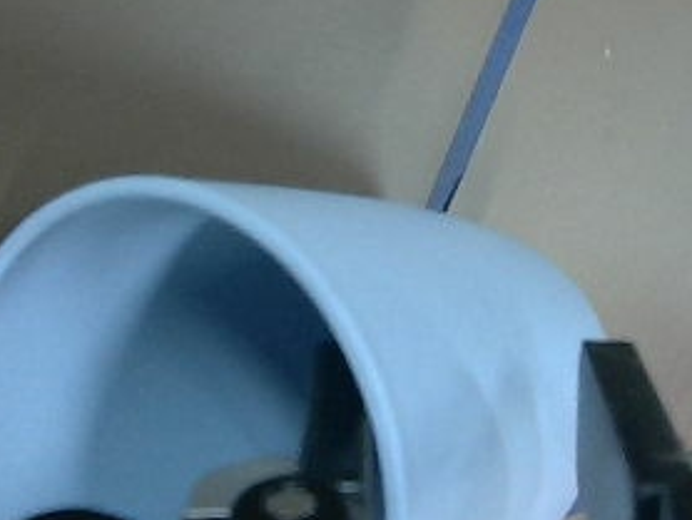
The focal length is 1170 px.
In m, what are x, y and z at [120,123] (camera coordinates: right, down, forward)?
(-0.035, -0.021, 0.179)

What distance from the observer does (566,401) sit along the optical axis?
0.19 metres

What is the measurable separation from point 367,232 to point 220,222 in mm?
38

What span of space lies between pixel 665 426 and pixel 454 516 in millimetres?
35

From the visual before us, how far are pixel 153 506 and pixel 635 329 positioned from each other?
0.20 m

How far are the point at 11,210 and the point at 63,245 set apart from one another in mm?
10

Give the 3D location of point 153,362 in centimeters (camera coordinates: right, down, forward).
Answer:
(-3.4, 1.8, 21.1)

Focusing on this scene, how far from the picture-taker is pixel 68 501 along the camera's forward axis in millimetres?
203

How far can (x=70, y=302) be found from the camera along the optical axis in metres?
0.19

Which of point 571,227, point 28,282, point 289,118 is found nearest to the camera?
point 28,282

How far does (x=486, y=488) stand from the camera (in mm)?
164

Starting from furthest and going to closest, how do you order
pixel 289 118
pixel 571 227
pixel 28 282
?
pixel 571 227 → pixel 289 118 → pixel 28 282

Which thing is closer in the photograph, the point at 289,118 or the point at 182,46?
the point at 182,46

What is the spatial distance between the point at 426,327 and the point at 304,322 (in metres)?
0.07

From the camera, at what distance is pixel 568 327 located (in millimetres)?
202

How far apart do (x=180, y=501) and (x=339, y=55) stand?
0.09m

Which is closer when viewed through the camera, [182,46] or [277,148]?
[182,46]

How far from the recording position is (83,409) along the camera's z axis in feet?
0.66

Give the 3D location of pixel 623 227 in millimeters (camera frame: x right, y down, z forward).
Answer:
(80, -9, 334)

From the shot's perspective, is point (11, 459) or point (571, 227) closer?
point (11, 459)

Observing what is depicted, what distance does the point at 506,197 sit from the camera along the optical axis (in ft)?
0.91

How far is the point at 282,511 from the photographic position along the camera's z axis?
114 mm

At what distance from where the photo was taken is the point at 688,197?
1.178 ft
